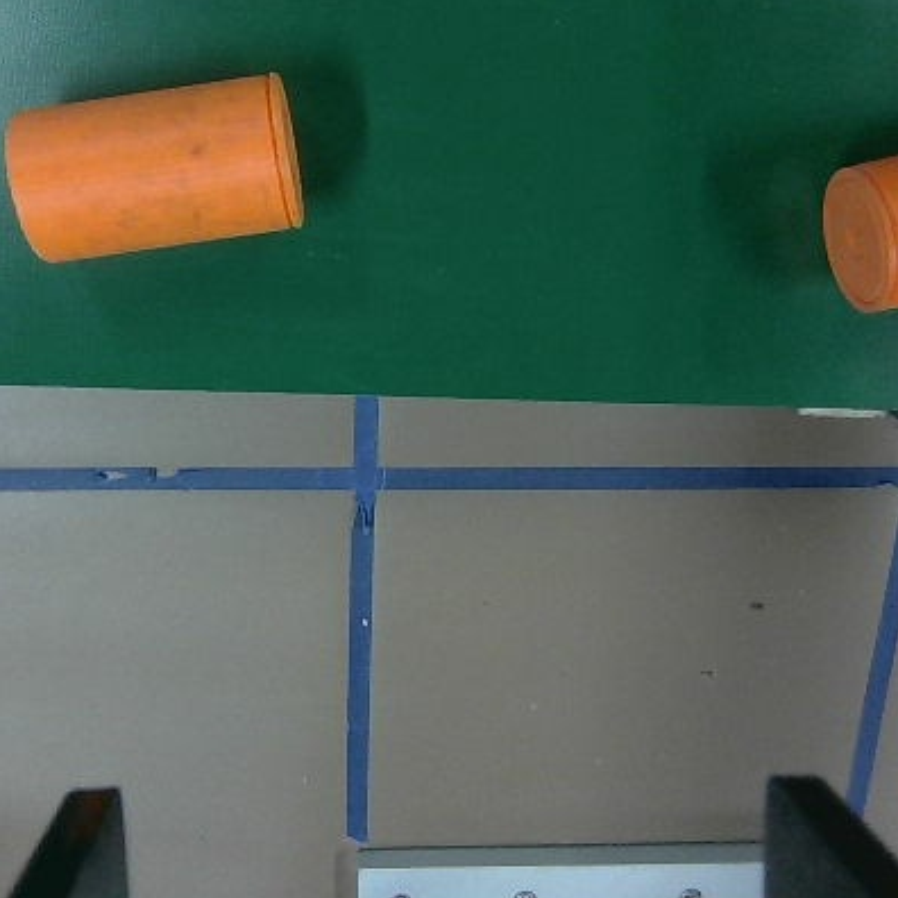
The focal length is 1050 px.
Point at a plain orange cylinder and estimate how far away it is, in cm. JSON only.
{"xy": [191, 164], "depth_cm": 29.8}
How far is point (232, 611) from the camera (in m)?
0.464
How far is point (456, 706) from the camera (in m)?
0.482
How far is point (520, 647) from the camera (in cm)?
47.3
